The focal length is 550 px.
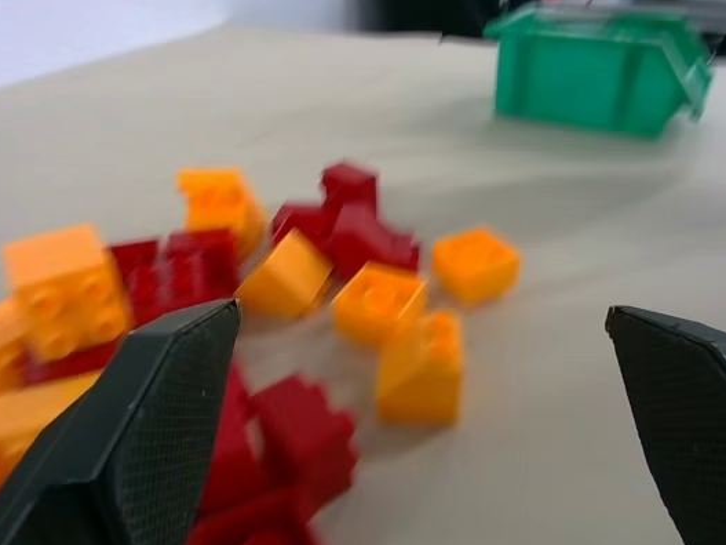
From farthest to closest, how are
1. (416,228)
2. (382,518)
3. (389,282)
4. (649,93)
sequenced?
(649,93)
(416,228)
(389,282)
(382,518)

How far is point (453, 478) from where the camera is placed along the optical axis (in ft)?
0.58

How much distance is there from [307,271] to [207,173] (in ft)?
0.24

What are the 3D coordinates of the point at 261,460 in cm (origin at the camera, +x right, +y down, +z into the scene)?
(-3.2, 5.9, 17.1)

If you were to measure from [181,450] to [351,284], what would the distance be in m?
0.16

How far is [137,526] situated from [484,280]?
205 mm

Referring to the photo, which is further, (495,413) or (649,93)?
(649,93)

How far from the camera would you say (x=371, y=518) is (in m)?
0.17

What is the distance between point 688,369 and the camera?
0.07 metres

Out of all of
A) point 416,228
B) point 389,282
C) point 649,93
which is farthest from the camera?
point 649,93

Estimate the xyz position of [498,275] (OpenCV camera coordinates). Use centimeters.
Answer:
(6.3, 0.1, 25.1)

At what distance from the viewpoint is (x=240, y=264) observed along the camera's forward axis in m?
0.29

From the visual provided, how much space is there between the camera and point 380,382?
198mm

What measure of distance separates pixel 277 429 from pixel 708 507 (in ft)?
0.39

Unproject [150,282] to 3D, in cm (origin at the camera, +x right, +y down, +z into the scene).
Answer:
(-8.7, 0.4, 22.7)

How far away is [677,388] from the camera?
7.7 cm

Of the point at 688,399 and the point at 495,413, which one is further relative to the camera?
the point at 495,413

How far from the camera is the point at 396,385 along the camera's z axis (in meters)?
0.19

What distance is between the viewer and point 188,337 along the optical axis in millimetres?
78

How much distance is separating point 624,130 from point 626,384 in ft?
1.36

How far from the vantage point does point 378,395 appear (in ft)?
0.64
